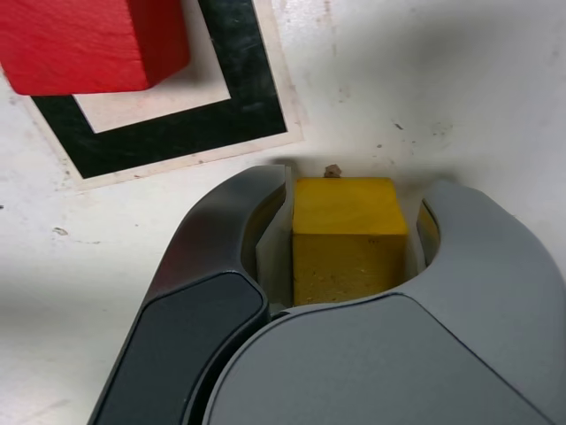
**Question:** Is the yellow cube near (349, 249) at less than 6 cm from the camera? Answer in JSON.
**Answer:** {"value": false}

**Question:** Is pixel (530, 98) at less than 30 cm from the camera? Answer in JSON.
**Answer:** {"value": true}

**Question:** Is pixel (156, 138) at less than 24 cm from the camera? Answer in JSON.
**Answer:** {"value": true}

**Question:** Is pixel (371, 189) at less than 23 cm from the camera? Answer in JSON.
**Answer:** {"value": true}

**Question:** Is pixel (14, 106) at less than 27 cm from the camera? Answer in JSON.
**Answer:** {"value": true}

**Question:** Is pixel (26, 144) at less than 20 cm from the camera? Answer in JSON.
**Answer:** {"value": true}

